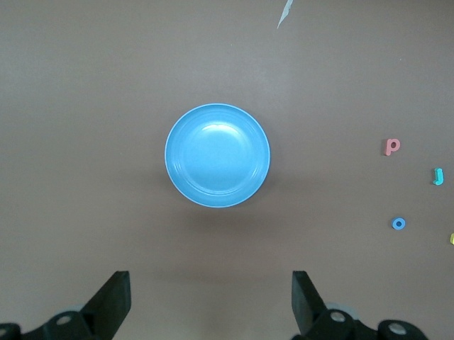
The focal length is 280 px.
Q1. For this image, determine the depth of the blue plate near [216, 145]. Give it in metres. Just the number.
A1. 0.530

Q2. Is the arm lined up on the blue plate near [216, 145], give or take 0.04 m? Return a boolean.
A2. False

